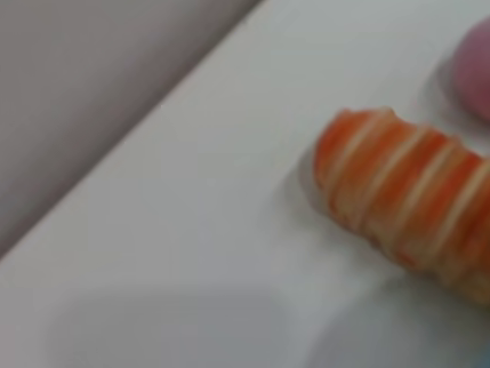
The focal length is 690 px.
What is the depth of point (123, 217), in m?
0.34
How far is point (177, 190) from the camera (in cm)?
35.2
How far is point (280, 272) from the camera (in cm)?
32.5
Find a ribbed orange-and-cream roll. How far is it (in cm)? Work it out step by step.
Pixel: (449, 214)
Edge pixels: (427, 272), (487, 158)
Size in pixels = sqrt((487 - 427)^2 + (272 - 158)^2) = 129 px
Physical size ≈ 5.7 cm
Distance from the camera = focal length * physical size / size in pixels = 690 * 5.7 / 129 = 30.5 cm
